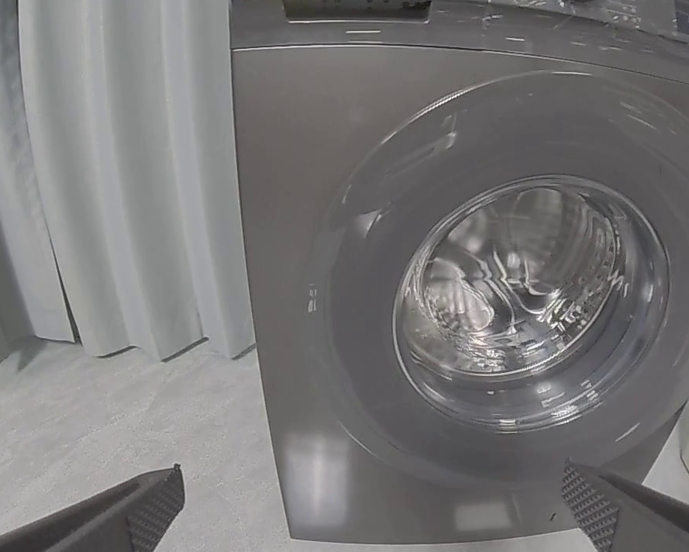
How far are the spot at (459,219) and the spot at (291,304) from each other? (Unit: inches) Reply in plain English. As the crow flies, the spot at (459,219) to the spot at (291,304) is 7.3 in.
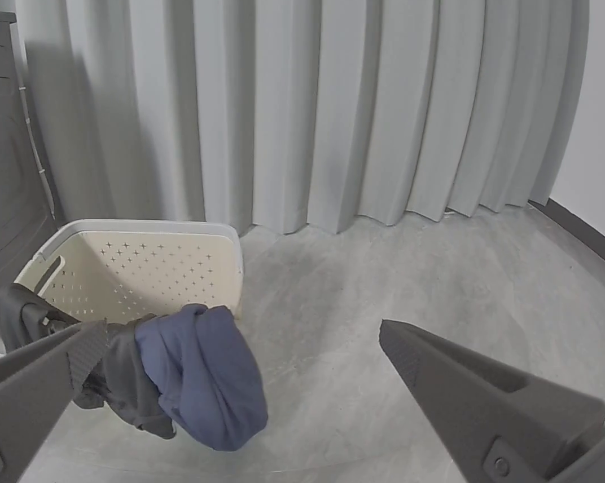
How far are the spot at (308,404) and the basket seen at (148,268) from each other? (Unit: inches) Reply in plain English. As the crow flies, the spot at (308,404) to the basket seen at (148,268) is 18.3 in.
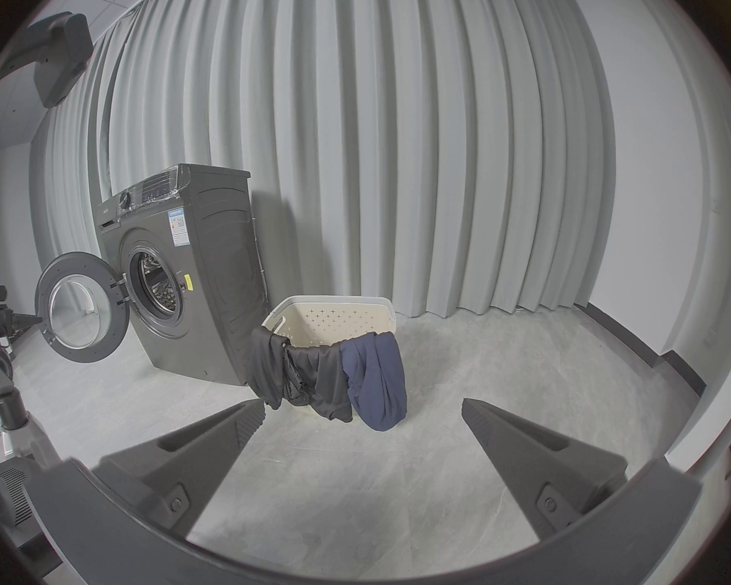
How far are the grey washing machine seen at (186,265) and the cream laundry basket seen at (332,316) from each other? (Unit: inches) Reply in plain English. As the crow flies, the grey washing machine seen at (186,265) to the cream laundry basket seen at (332,316) is 20.5 in.
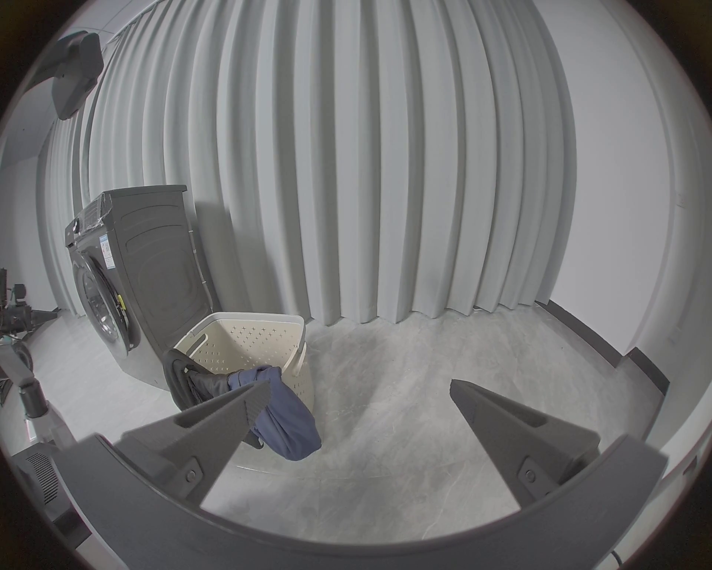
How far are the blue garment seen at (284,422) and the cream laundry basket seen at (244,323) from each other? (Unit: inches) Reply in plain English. As the crow flies, the blue garment seen at (284,422) to the cream laundry basket seen at (244,323) is 14.6 in.
